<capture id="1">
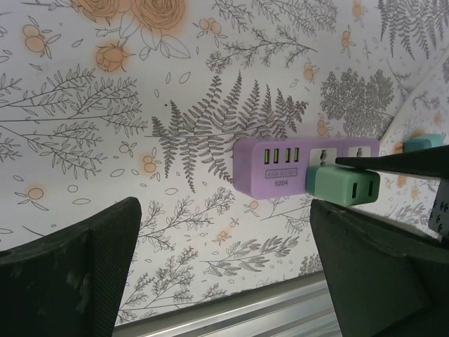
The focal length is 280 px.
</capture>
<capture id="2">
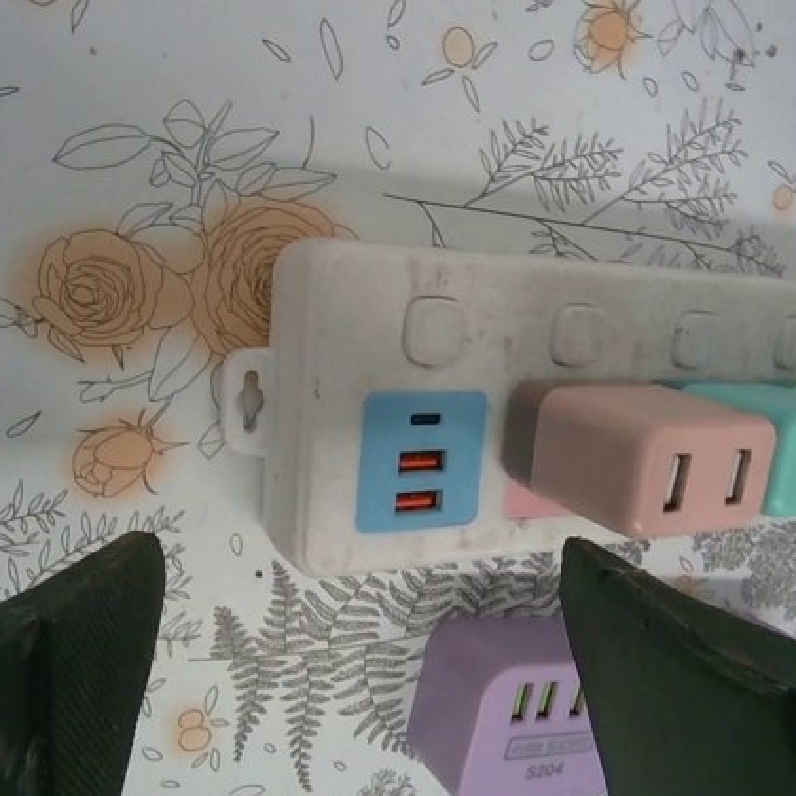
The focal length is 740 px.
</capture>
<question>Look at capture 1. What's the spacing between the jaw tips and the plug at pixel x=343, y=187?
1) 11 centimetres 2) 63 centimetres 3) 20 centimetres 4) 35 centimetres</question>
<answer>1</answer>
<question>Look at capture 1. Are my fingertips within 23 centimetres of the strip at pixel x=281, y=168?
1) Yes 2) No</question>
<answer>1</answer>
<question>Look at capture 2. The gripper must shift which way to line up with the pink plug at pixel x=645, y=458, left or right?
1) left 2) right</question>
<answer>2</answer>
